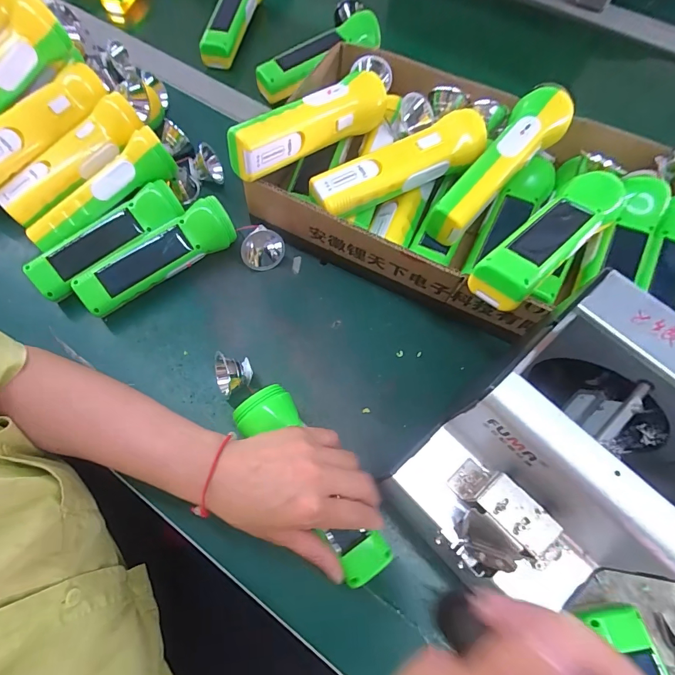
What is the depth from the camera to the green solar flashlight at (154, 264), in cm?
39.4
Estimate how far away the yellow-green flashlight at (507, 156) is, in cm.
35.8
